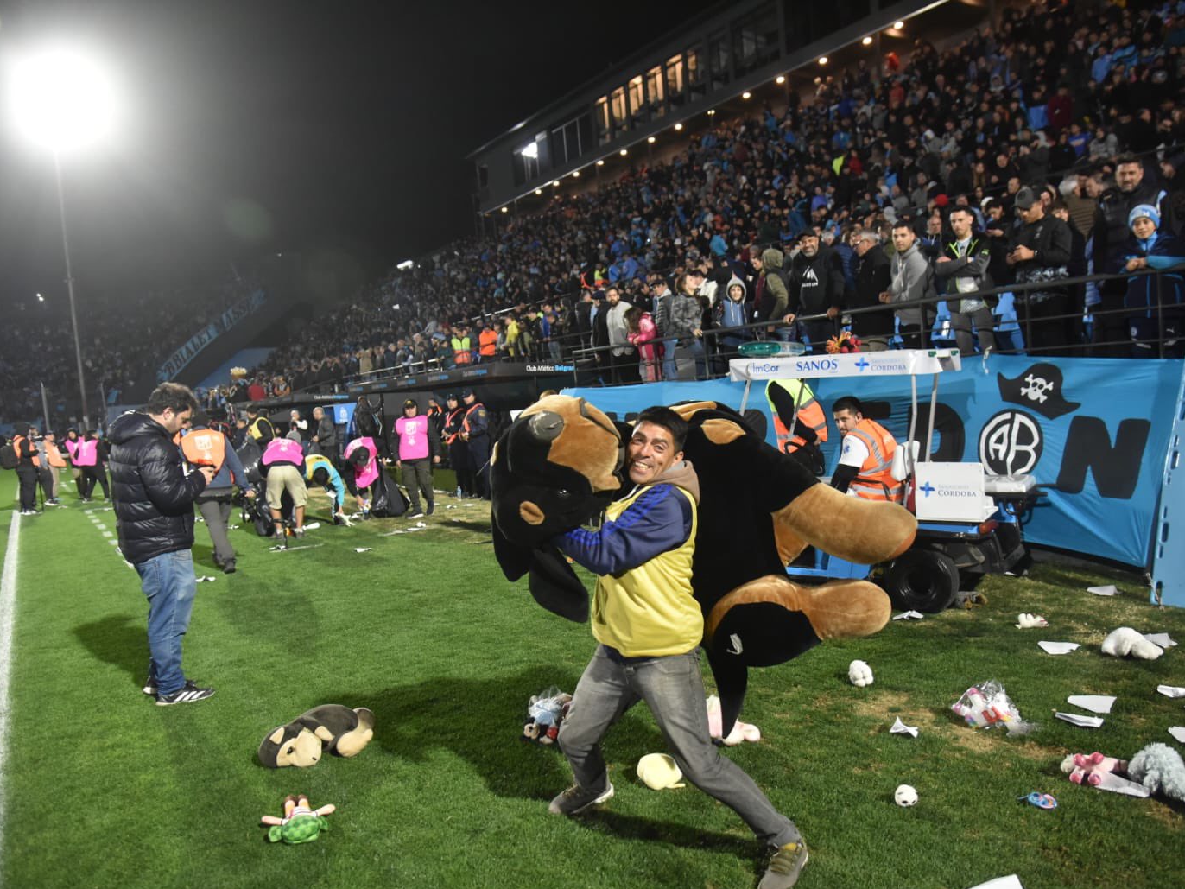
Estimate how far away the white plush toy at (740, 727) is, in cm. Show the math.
Endpoints: (706, 699), (759, 741)
Real size ≈ 39.1 cm
Size in the image = √((759 - 706)² + (741 - 699)²) = 68 px
Focal length ≈ 850 px
Distance from the camera = focal length · real size / size in the image = 850 · 39.1 / 68 = 488.8 cm
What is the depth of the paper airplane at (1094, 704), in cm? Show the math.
Endpoints: (1066, 700), (1113, 705)
Real size ≈ 27.9 cm
Size in the image = √((1113 - 1066)² + (705 - 700)²) = 47 px
Distance from the camera = focal length · real size / size in the image = 850 · 27.9 / 47 = 504.6 cm
